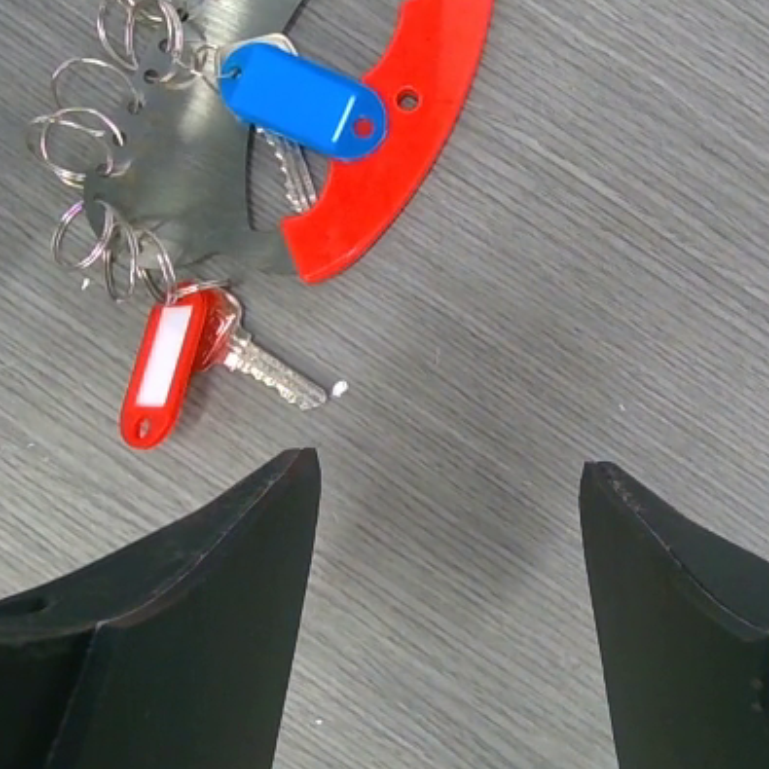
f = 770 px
Which image direction, right or left, takes a centred tool away from the red-tagged key at column 168, row 357?
A) left B) right
B
Which side edge of the image, left or right, would the red-tagged key at column 168, row 357 reach first if pushed sideways along the shortest route out?
A) left B) right
A
